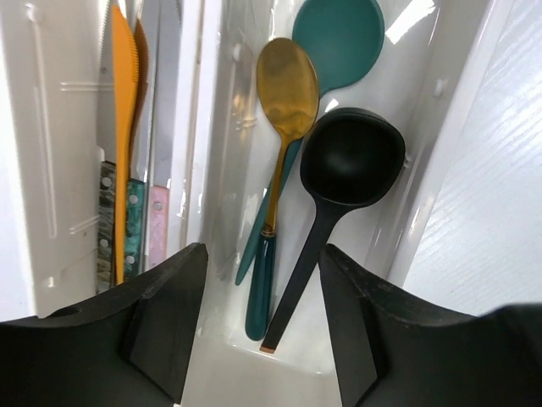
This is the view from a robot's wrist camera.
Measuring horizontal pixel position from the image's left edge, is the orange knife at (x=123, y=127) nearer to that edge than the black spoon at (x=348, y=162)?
yes
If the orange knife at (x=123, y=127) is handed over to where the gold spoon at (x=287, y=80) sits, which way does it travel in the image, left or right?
right
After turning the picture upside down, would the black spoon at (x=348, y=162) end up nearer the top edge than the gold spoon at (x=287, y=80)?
yes
